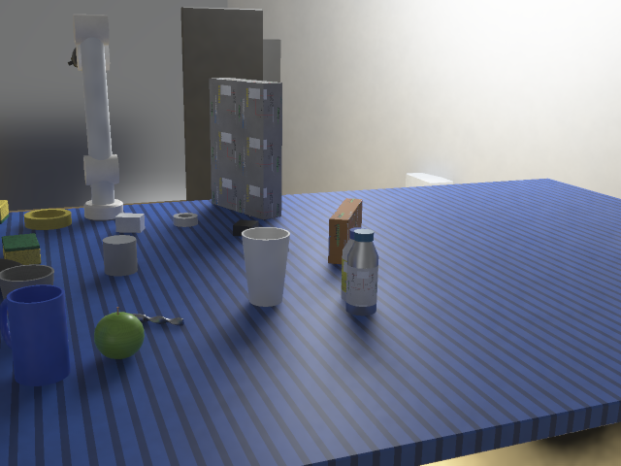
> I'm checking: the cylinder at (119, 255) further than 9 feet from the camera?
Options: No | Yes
No
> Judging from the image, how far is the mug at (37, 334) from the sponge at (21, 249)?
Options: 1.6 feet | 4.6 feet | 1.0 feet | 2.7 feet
1.6 feet
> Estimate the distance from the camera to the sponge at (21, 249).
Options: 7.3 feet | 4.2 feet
4.2 feet
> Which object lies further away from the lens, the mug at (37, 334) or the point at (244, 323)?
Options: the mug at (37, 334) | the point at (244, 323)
the point at (244, 323)
